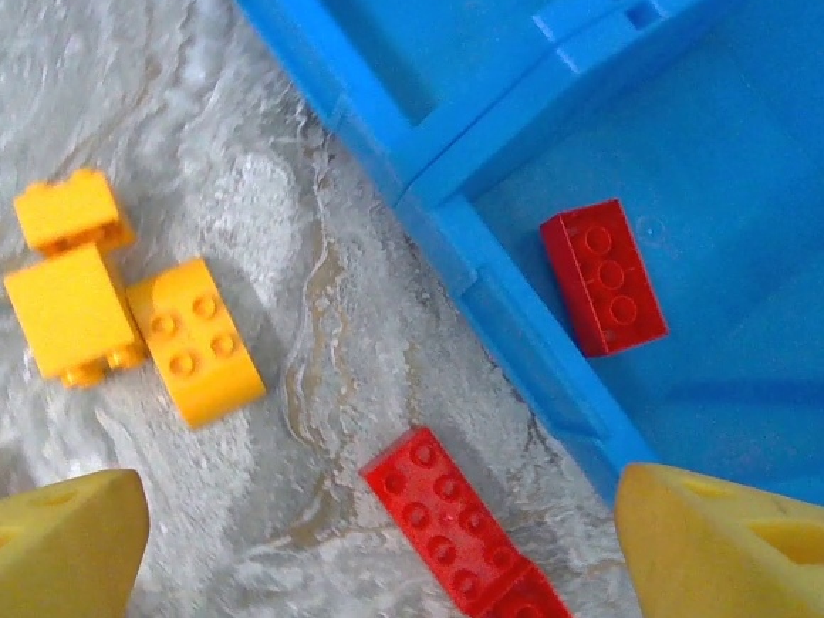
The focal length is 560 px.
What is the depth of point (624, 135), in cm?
28.2
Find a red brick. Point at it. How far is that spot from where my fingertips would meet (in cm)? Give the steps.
Where the fingertips would meet: at (383, 493), depth ~ 9.3 cm
Red brick: at (453, 517), depth ~ 21.2 cm
Ahead = object depth - fingertip depth = 21.2 - 9.3 = 11.9 cm
Right of the fingertips ~ 2.8 cm
Down from the fingertips ~ 5.5 cm
Total distance = sqrt(ahead**2 + right**2 + down**2) = sqrt(11.9**2 + 2.8**2 + 5.5**2) = 13.4 cm
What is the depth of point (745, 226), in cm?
28.4
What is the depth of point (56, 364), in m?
0.186
